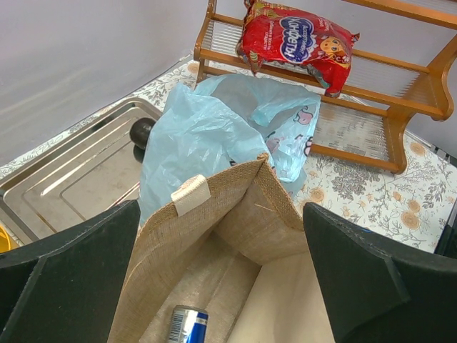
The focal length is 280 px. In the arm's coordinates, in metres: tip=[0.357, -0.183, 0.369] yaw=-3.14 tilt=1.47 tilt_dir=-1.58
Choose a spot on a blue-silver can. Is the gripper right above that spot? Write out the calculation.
Blue-silver can: pixel (189, 321)
Going straight down, the gripper lands at: (191, 305)
Error right in the image: about -0.002 m
Error up in the image: about -0.023 m
Image right, in the arm's axes = (cos(yaw), sin(yaw)) = (cos(-3.14), sin(-3.14)) = (-1.000, -0.002)
Image up, in the arm's axes = (-sin(yaw), cos(yaw)) = (0.002, -1.000)
Move = error right * image right + error up * image up = -0.002 * (-1.000, -0.002) + (-0.023) * (0.002, -1.000) = (0.002, 0.023) m
Goal = tip + move = (0.357, -0.183) + (0.002, 0.023) = (0.359, -0.160) m
Length of the move = sqrt(0.002^2 + 0.023^2) = 0.023 m
Lined up (within 0.02 m)? 0.023 >= 0.02, so no
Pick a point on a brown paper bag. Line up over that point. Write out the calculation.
Brown paper bag: pixel (232, 259)
Going straight down, the gripper lands at: (191, 305)
Error right in the image: about 0.066 m
Error up in the image: about 0.079 m
Image right, in the arm's axes = (cos(yaw), sin(yaw)) = (cos(-3.14), sin(-3.14)) = (-1.000, -0.002)
Image up, in the arm's axes = (-sin(yaw), cos(yaw)) = (0.002, -1.000)
Move = error right * image right + error up * image up = 0.066 * (-1.000, -0.002) + 0.079 * (0.002, -1.000) = (-0.066, -0.079) m
Goal = tip + move = (0.357, -0.183) + (-0.066, -0.079) = (0.291, -0.262) m
Length of the move = sqrt((-0.066)^2 + (-0.079)^2) = 0.103 m
Lined up already (within 0.02 m)? 0.103 >= 0.02, so no
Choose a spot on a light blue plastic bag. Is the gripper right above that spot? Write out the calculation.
Light blue plastic bag: pixel (235, 118)
Going straight down, the gripper lands at: (191, 305)
Error right in the image: about 0.039 m
Error up in the image: about 0.222 m
Image right, in the arm's axes = (cos(yaw), sin(yaw)) = (cos(-3.14), sin(-3.14)) = (-1.000, -0.002)
Image up, in the arm's axes = (-sin(yaw), cos(yaw)) = (0.002, -1.000)
Move = error right * image right + error up * image up = 0.039 * (-1.000, -0.002) + 0.222 * (0.002, -1.000) = (-0.039, -0.222) m
Goal = tip + move = (0.357, -0.183) + (-0.039, -0.222) = (0.318, -0.405) m
Length of the move = sqrt((-0.039)^2 + (-0.222)^2) = 0.225 m
Lined up (within 0.02 m)? 0.225 >= 0.02, so no
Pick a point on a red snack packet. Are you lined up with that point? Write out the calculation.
Red snack packet: pixel (281, 33)
Going straight down, the gripper lands at: (191, 305)
Error right in the image: about 0.113 m
Error up in the image: about 0.386 m
Image right, in the arm's axes = (cos(yaw), sin(yaw)) = (cos(-3.14), sin(-3.14)) = (-1.000, -0.002)
Image up, in the arm's axes = (-sin(yaw), cos(yaw)) = (0.002, -1.000)
Move = error right * image right + error up * image up = 0.113 * (-1.000, -0.002) + 0.386 * (0.002, -1.000) = (-0.112, -0.386) m
Goal = tip + move = (0.357, -0.183) + (-0.112, -0.386) = (0.245, -0.569) m
Length of the move = sqrt((-0.112)^2 + (-0.386)^2) = 0.402 m
Lined up (within 0.02 m)? 0.402 >= 0.02, so no
